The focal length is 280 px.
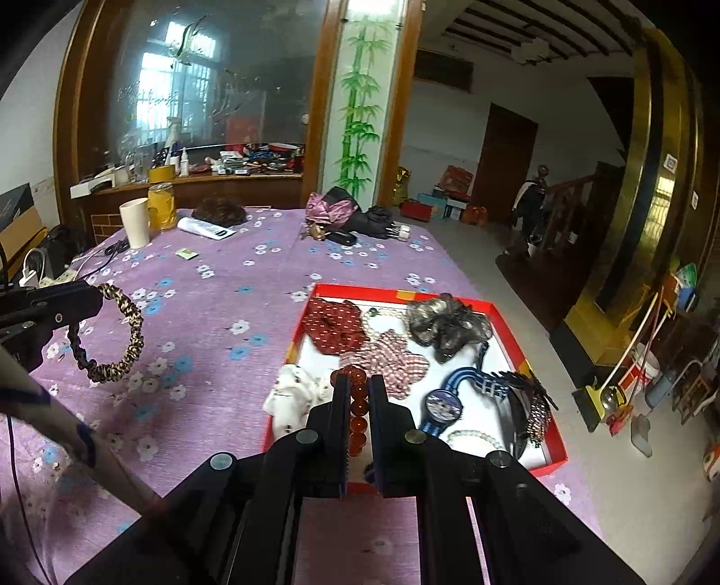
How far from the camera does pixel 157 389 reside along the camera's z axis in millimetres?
221

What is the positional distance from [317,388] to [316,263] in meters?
0.308

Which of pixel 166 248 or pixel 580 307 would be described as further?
pixel 580 307

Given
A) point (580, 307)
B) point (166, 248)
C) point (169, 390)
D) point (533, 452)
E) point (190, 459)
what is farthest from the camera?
point (580, 307)

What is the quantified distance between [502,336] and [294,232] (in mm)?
479

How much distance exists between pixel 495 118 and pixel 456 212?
1829mm

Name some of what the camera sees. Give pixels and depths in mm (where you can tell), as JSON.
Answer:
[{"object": "red bead bracelet", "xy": [359, 405]}, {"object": "blue watch", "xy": [443, 405], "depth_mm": 238}]

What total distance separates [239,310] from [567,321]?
197.0cm

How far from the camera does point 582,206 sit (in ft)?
6.728

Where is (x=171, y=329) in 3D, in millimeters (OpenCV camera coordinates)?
(-236, 24, 299)

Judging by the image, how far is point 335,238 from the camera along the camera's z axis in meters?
0.578

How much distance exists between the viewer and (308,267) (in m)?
0.469

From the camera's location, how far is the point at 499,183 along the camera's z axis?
3.773m

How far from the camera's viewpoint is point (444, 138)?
350.3 cm

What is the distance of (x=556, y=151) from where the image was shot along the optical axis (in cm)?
326.2

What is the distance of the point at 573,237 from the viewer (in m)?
2.210

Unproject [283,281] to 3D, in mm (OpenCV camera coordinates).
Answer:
(-111, -45, 421)

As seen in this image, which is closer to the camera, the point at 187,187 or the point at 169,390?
the point at 169,390
